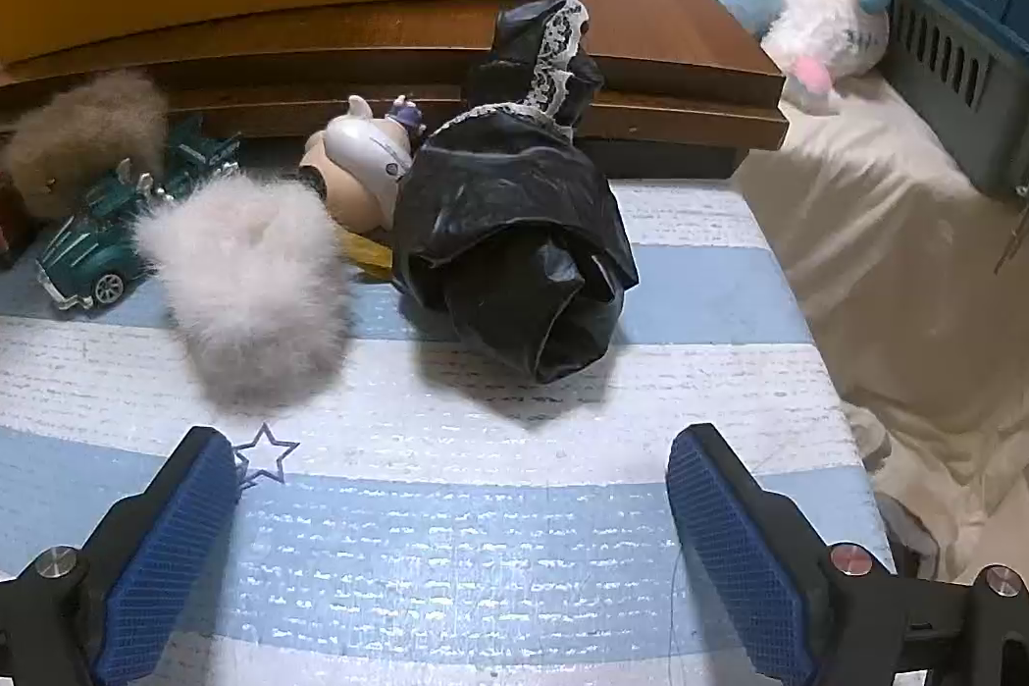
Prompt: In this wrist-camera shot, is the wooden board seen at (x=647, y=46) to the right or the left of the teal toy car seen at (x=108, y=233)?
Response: Right.

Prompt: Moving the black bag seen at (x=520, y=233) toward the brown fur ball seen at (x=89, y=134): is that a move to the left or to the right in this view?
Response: Left.

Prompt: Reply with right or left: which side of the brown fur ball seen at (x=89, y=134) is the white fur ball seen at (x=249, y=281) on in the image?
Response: Right.

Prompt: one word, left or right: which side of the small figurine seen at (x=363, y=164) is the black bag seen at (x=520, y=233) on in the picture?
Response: Right.

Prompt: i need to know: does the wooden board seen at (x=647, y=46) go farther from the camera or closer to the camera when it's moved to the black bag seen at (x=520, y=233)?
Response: Closer.

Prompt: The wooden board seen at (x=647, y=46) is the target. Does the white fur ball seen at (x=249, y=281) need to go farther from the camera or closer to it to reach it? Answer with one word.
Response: Farther.

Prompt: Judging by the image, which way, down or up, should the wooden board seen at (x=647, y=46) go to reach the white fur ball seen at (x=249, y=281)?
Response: Down.

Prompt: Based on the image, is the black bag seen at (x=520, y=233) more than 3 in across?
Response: No.

